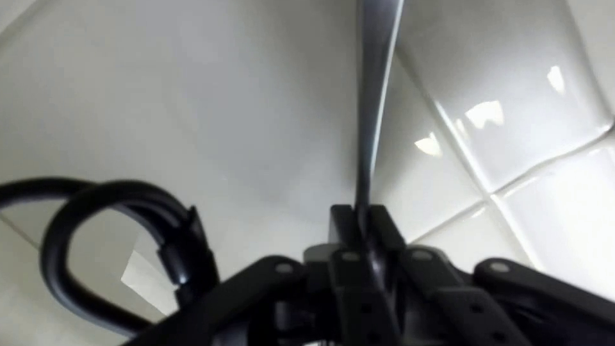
[request] What's the depth of the surface at (403, 222) in this frame? No need to be exact.
[reply] About 19 centimeters
[request] Can you measure the surface at (555, 76) to the surface at (107, 107)? No need to be exact.
[reply] About 16 centimeters
[request] Along the viewing direction, how far away is the surface at (555, 76)? No need to be exact.
[reply] About 17 centimeters
[request] Say the depth of the surface at (99, 81). No need to be exact.
[reply] About 16 centimeters
[request] How far back from the lens is the surface at (349, 205)? No need to be exact.
[reply] About 17 centimeters
[request] I'm wondering how far the surface at (403, 222) is from the surface at (564, 20). No need to be exact.
[reply] About 9 centimeters
[request] I want to know how far the surface at (99, 81) is from the surface at (349, 205). No need to be exact.
[reply] About 10 centimeters
